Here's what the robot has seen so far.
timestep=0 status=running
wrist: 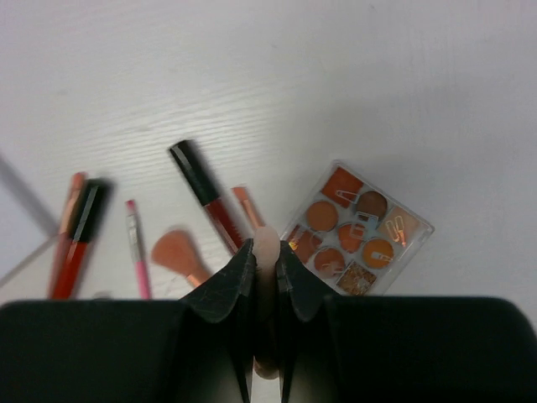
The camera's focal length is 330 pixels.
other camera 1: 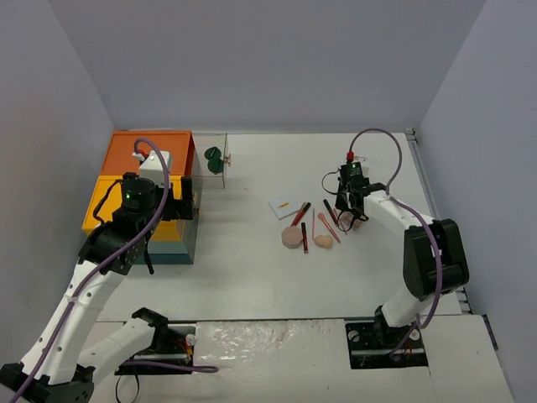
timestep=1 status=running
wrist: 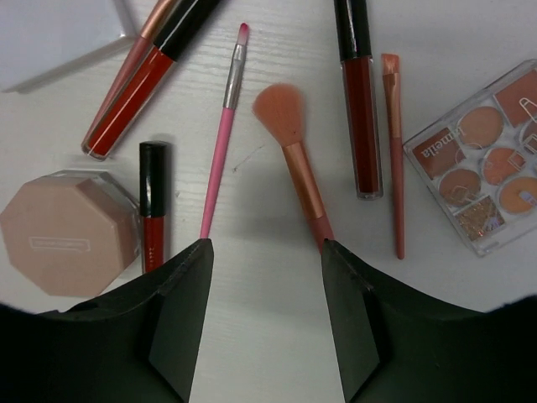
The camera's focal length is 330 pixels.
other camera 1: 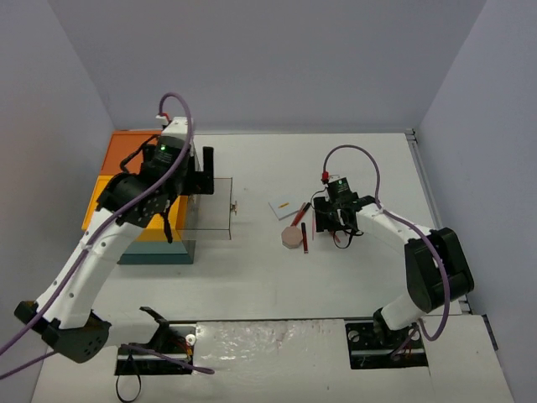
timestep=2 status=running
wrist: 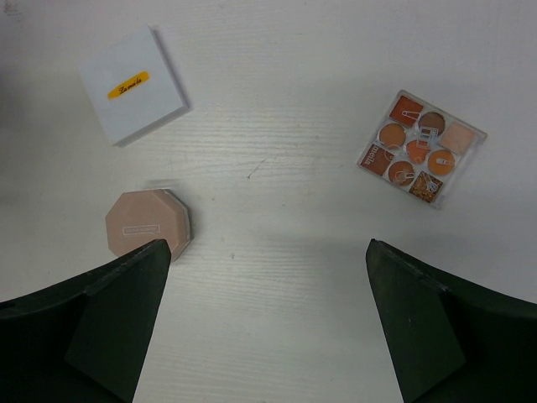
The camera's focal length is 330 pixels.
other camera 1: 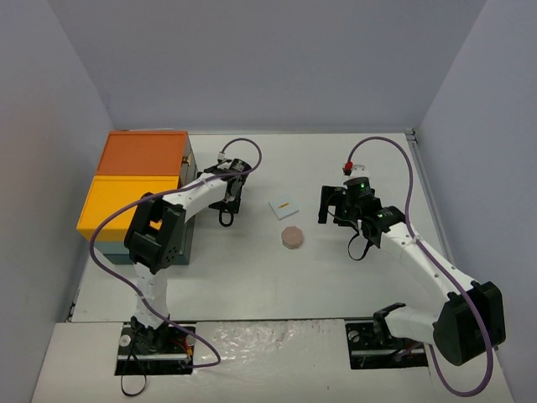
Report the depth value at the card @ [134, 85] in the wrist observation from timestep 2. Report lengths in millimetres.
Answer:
275 millimetres, roughly.
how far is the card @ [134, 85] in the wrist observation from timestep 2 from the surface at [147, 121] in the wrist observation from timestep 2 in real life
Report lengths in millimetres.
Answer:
32 millimetres or so.
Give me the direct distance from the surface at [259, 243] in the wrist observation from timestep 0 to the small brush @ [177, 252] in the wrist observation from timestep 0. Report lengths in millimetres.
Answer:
~80 millimetres
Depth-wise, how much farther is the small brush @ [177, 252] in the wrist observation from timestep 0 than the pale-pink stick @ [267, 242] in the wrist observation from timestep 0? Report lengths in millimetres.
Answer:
About 59 millimetres.
